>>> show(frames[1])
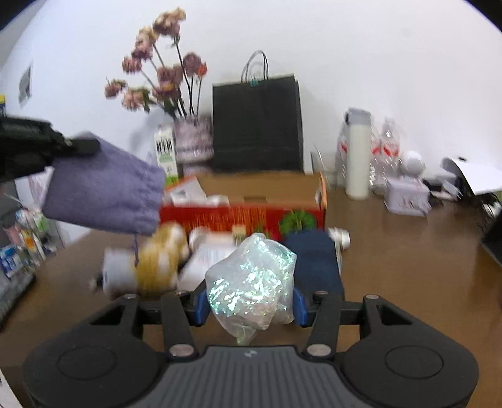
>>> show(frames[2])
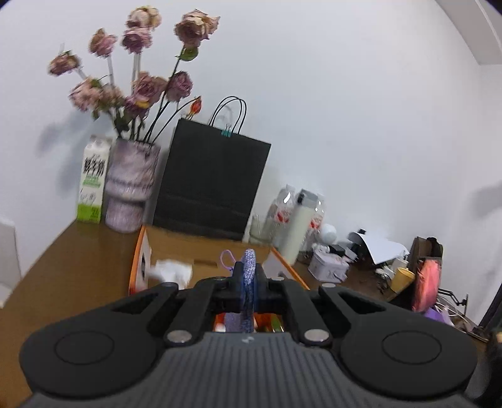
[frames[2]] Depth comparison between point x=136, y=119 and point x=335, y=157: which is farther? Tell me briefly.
Point x=335, y=157 is more distant.
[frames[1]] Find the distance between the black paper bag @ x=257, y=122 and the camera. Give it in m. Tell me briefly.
Close to 0.590 meters.
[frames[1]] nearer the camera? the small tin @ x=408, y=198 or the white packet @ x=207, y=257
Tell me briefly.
Should be the white packet.
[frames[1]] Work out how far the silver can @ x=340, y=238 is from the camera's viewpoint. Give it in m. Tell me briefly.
Around 0.334 meters.
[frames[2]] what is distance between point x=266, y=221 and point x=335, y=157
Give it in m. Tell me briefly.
0.336 meters
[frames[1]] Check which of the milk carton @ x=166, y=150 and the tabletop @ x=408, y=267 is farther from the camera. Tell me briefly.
My answer is the milk carton.
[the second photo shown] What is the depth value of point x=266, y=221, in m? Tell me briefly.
0.770 meters or so.
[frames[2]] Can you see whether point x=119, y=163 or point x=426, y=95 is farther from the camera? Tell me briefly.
Point x=426, y=95 is more distant.
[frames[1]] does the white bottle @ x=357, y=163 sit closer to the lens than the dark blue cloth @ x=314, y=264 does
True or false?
false
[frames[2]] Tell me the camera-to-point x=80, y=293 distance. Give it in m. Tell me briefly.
0.300 meters.
